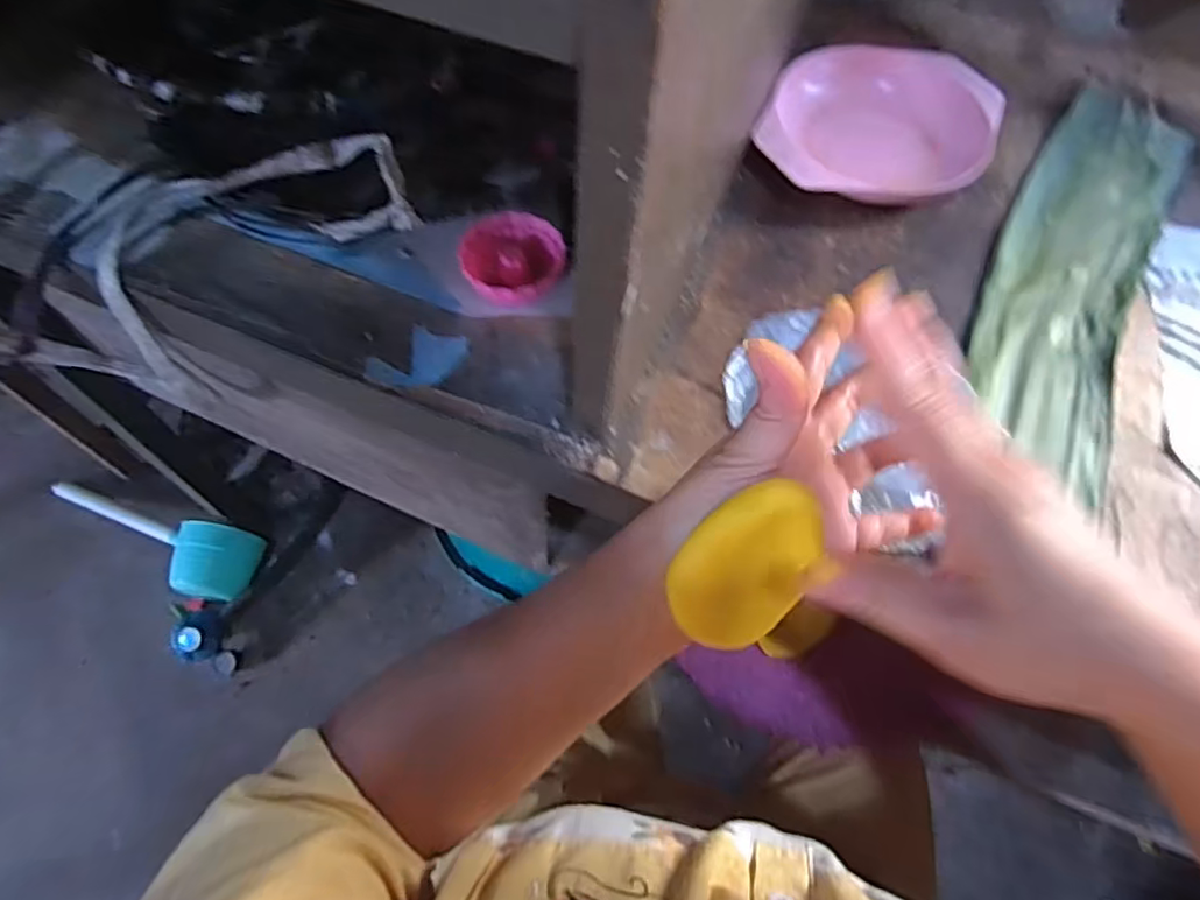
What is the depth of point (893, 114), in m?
0.462
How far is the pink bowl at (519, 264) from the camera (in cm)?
41.4
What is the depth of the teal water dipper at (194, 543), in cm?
105.2
